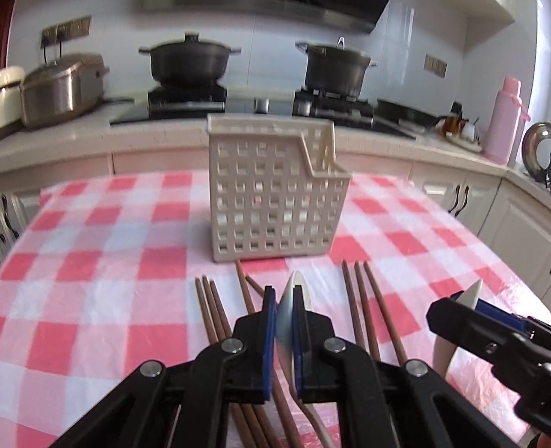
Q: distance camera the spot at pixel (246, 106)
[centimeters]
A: 67.6 cm
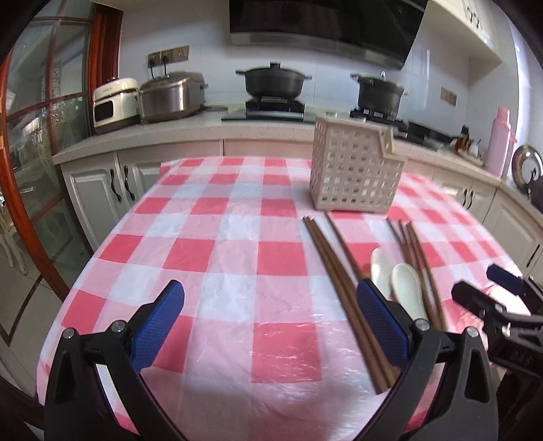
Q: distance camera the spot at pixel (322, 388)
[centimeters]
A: 12.3 cm
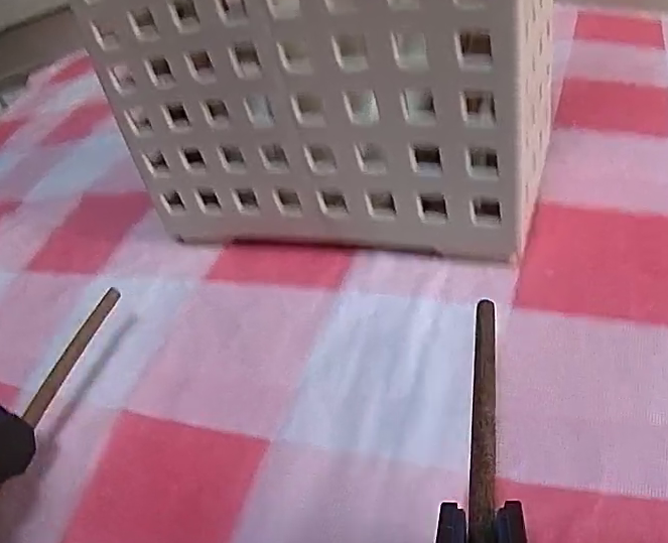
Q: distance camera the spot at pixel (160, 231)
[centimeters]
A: 26.4 cm
